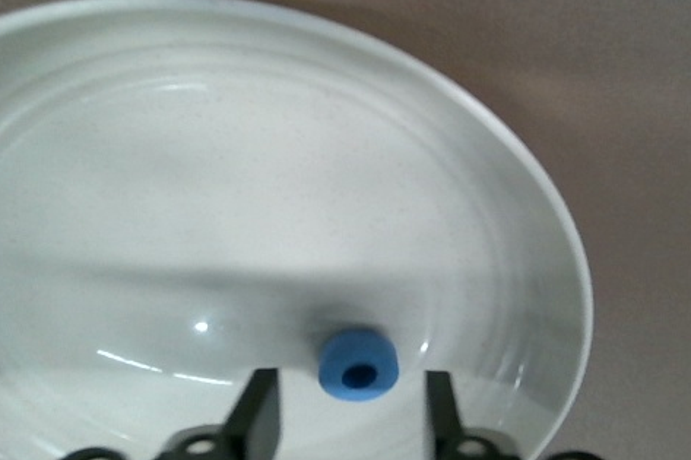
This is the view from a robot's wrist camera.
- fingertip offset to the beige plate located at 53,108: left 0.068 m, then up 0.084 m, then back 0.024 m
